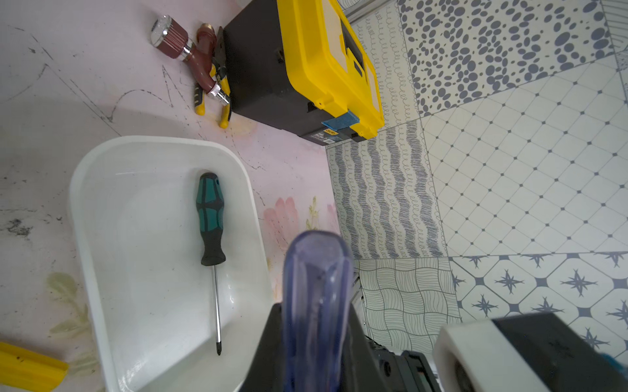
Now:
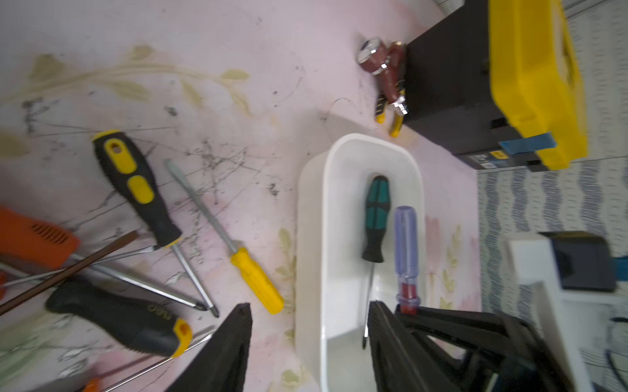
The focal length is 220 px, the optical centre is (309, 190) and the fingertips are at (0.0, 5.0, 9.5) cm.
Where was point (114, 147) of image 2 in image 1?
out of view
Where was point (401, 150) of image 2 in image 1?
[212, 144]
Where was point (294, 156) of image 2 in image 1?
[55, 174]
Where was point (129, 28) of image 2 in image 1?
out of view
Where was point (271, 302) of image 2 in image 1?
[37, 379]
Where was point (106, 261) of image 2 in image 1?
out of view
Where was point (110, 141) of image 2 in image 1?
out of view
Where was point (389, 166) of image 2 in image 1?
[211, 161]
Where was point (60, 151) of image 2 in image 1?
out of view
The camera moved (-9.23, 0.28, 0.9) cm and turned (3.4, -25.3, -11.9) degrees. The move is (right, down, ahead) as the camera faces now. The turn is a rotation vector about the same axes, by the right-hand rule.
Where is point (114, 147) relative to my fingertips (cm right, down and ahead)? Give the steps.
Same point in image 1: out of view, so can't triangulate
Estimated depth ≈ 14.6 cm
Right of the camera ≈ -13.0 cm
Down from the camera ≈ -2.7 cm
From the fingertips = (right, down, depth) − fingertips = (-13.0, -2.7, 14.6) − (0.0, 5.0, 9.5) = (-13.0, -7.7, 5.1) cm
Between the fingers? no
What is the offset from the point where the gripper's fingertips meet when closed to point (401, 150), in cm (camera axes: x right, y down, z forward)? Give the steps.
Same point in image 1: (212, 144)
Lens distortion: small
With the camera's turn undone = (212, 144) rotated by (-3.4, 25.3, 11.9) degrees = (324, 153)
Disparity in x = 324 − 401 = -77 px
Pixels from centre = 324 − 309 = 15 px
Depth = (focal length × move right − pixels from centre × move ahead) / disparity = (220 × (-9.23) − 15 × 0.9) / (-77) = (-2030.6 − 13.5) / (-77) = -2044.1 / (-77) = 26.5 cm
Right of the camera ≈ 11.0 cm
Down from the camera ≈ -4.6 cm
From the fingertips = (right, down, depth) − fingertips = (11.0, -4.6, 26.5) − (0.0, 5.0, 9.5) = (11.0, -9.6, 17.0) cm
Between the fingers? no
